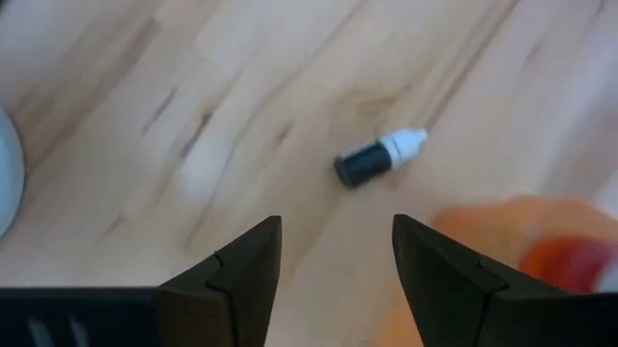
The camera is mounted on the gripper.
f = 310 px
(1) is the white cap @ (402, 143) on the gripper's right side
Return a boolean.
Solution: True
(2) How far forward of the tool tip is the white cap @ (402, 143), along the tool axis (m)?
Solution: 0.053 m.
